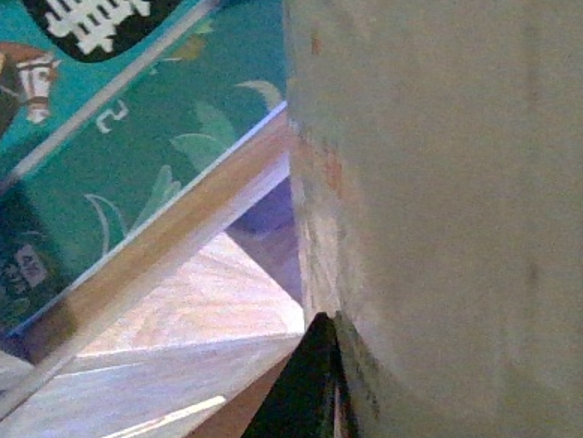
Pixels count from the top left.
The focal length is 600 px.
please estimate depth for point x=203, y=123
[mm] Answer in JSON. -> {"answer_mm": 265}
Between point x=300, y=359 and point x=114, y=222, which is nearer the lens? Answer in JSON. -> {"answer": "point x=300, y=359"}
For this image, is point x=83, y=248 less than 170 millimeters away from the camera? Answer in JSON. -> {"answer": false}
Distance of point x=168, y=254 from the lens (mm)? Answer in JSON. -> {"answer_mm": 272}
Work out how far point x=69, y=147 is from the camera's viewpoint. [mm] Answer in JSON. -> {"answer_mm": 279}
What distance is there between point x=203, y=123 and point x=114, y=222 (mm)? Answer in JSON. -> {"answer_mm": 60}
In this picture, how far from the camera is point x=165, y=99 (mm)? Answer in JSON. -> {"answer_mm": 269}
